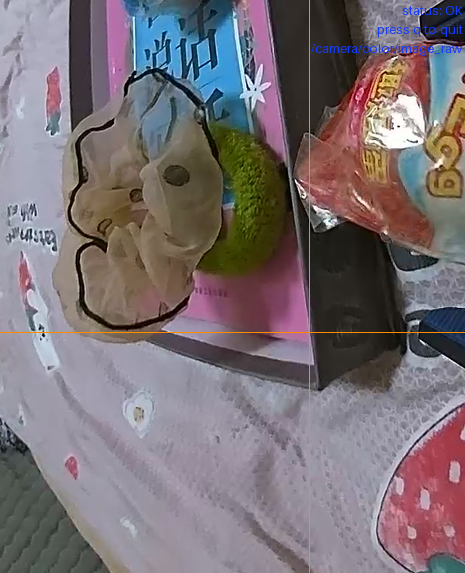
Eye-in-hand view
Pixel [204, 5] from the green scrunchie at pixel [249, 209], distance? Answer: 11.2 centimeters.
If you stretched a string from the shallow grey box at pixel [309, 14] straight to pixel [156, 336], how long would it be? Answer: 17.8 centimeters.
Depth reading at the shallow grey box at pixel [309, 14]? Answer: 12.7 centimeters.
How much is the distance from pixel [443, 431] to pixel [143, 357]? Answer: 22.7 centimeters.
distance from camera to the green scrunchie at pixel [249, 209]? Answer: 16.3 centimeters.
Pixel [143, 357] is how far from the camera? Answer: 32.2 centimeters.
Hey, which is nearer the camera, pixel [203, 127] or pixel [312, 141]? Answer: Pixel [312, 141].
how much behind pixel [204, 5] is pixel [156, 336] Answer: 5.5 centimeters.
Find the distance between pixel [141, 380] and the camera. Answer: 32.9 centimeters.
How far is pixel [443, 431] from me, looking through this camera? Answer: 13.6 centimeters.
